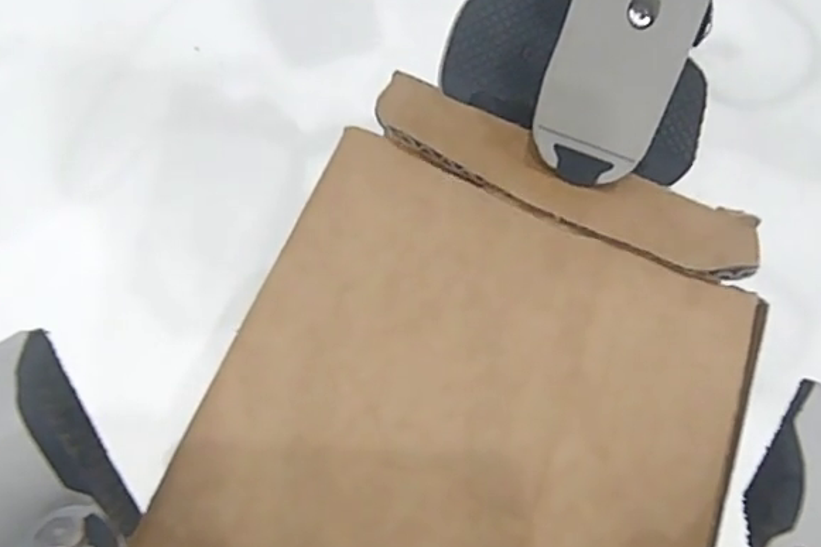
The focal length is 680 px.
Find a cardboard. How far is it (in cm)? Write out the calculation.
Pixel: (459, 443)
Endpoints: (251, 309), (722, 501)
Apparent size = sqrt((722 - 251)^2 + (501 - 309)^2) = 509 px
True size: about 8.2 cm
Depth = focal length * true size / apparent size = 680 * 8.2 / 509 = 11.0 cm
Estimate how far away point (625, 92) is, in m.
0.112
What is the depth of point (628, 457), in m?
0.110
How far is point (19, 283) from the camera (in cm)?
18.0
